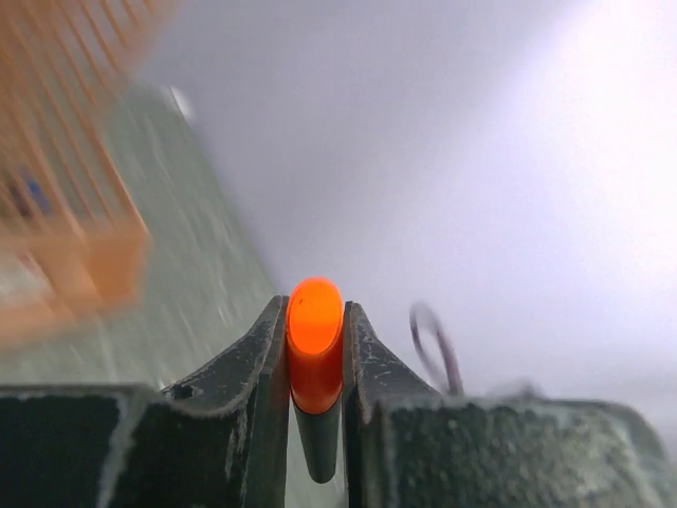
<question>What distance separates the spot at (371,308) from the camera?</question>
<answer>85.1 cm</answer>
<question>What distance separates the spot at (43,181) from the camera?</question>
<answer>37.4 cm</answer>
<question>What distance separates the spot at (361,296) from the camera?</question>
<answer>85.5 cm</answer>
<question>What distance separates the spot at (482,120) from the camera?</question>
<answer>75.9 cm</answer>
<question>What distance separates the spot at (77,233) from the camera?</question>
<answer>36.6 cm</answer>
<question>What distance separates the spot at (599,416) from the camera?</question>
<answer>3.4 cm</answer>
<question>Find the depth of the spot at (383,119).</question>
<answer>80.4 cm</answer>
